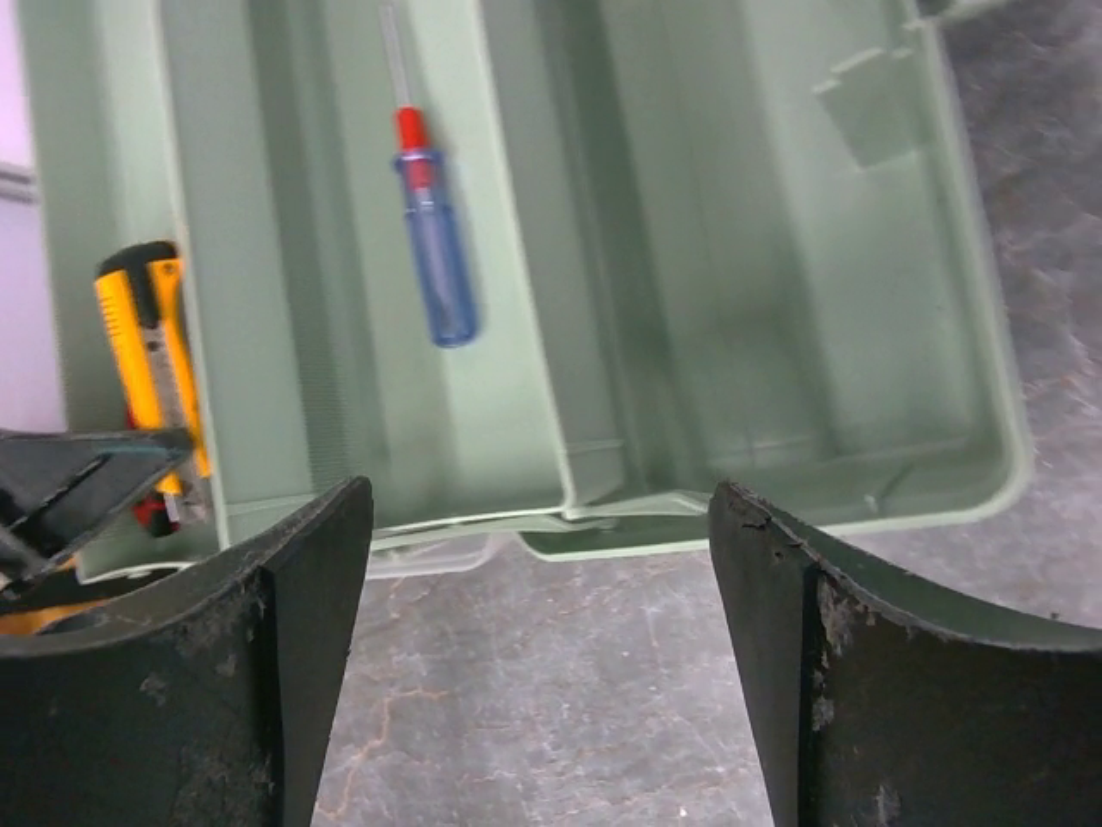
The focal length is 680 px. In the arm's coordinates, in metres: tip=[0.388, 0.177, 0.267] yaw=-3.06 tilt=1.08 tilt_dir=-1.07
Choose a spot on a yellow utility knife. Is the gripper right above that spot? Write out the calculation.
Yellow utility knife: at (140, 276)
Where the gripper would land: (830, 465)
Offset right in the picture ≈ -0.259 m
Offset up in the picture ≈ 0.095 m
Picture right, in the arm's axes = (cos(yaw), sin(yaw)) = (cos(-3.06), sin(-3.06)) = (-0.997, -0.082)
Picture up, in the arm's axes = (-sin(yaw), cos(yaw)) = (0.082, -0.997)
Move = offset right · picture right + offset up · picture up = -0.259 · (-0.997, -0.082) + 0.095 · (0.082, -0.997) = (0.266, -0.073) m
New position = tip + move = (0.388, 0.177) + (0.266, -0.073) = (0.654, 0.104) m
Distance to move = √(0.266² + (-0.073)²) = 0.276 m
Lined up (within 0.02 m)? 0.276 ≥ 0.02, so no
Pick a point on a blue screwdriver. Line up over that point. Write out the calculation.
Blue screwdriver: at (431, 216)
Where the gripper would land: (830, 465)
Offset right in the picture ≈ -0.142 m
Offset up in the picture ≈ 0.121 m
Picture right, in the arm's axes = (cos(yaw), sin(yaw)) = (cos(-3.06), sin(-3.06)) = (-0.997, -0.082)
Picture up, in the arm's axes = (-sin(yaw), cos(yaw)) = (0.082, -0.997)
Move = offset right · picture right + offset up · picture up = -0.142 · (-0.997, -0.082) + 0.121 · (0.082, -0.997) = (0.151, -0.109) m
New position = tip + move = (0.388, 0.177) + (0.151, -0.109) = (0.539, 0.068) m
Distance to move = √(0.151² + (-0.109)²) = 0.186 m
Lined up before moving (within 0.02 m)? 0.186 ≥ 0.02, so no
